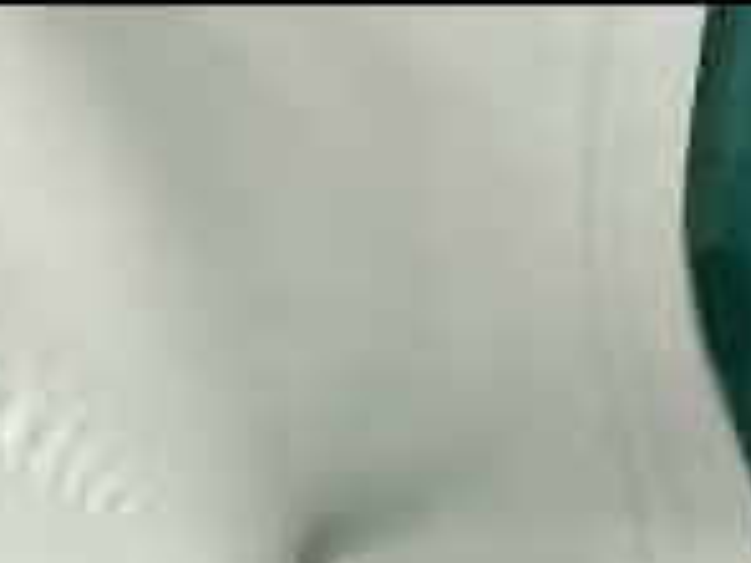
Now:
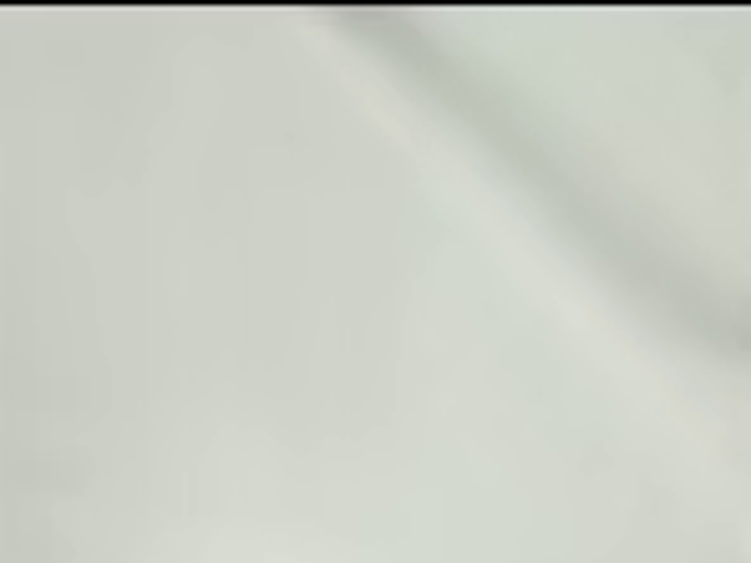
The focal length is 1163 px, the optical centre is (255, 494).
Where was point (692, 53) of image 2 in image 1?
out of view
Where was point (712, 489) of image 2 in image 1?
out of view
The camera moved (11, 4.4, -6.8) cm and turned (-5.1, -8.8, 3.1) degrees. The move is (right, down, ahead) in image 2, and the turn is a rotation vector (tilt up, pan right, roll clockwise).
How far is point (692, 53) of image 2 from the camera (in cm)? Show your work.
Match in image 1: out of view, so can't triangulate
Depth ≈ 27.6 cm
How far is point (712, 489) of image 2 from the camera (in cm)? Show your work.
Match in image 1: out of view, so can't triangulate
Depth ≈ 30.2 cm
